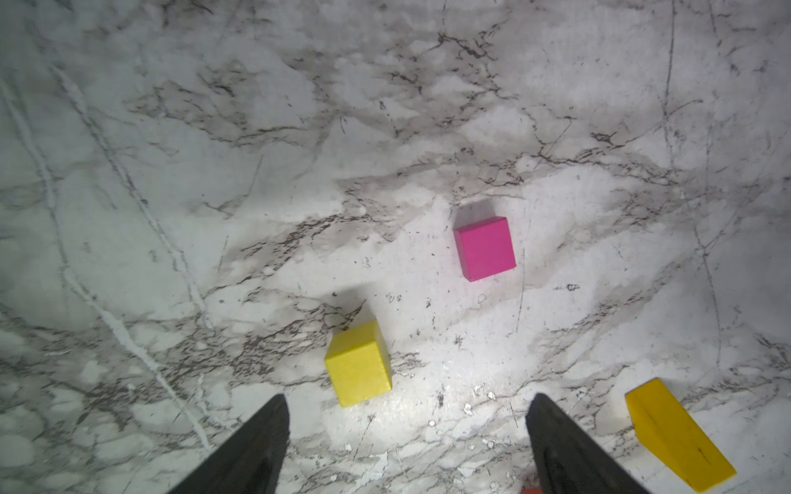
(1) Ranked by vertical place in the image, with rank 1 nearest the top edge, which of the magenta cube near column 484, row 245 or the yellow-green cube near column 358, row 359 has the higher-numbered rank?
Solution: the yellow-green cube
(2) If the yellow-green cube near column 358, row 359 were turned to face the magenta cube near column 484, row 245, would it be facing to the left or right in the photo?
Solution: right
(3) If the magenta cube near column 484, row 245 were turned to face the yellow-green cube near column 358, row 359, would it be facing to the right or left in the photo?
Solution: left
